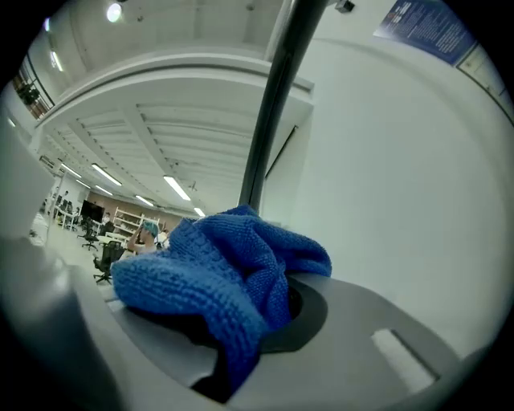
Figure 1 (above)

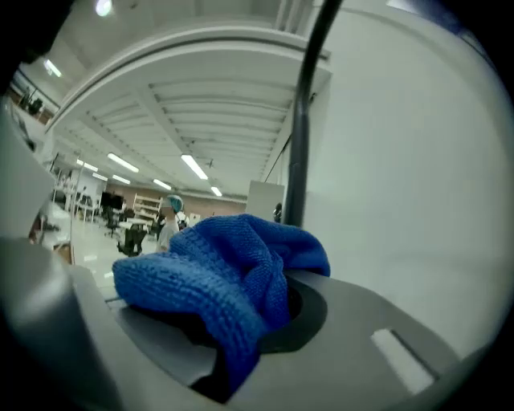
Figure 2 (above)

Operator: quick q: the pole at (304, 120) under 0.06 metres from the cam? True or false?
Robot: False.
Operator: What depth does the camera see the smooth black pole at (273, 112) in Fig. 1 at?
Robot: Around 0.11 metres.
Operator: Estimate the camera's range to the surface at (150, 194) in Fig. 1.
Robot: Around 3.80 metres.
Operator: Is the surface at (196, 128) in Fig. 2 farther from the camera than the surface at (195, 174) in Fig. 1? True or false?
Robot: False.
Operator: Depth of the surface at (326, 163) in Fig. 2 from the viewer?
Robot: Around 0.70 metres.
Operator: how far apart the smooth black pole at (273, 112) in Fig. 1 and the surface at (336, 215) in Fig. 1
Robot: Around 0.49 metres.
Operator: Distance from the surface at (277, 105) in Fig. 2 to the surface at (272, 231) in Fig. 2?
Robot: Around 1.72 metres.
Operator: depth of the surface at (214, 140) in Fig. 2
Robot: Around 2.08 metres.
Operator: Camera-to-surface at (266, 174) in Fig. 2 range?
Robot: Around 3.12 metres.
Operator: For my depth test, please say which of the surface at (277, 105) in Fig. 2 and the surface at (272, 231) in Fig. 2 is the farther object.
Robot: The surface at (277, 105) in Fig. 2.
